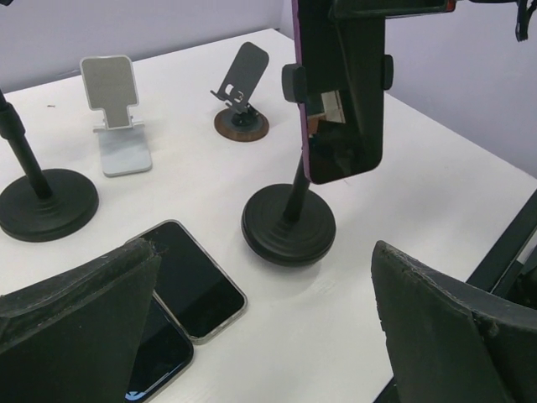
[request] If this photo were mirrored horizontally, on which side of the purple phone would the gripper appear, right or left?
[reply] right
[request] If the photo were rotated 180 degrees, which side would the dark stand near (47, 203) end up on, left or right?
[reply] right
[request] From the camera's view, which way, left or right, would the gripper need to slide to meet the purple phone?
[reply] right
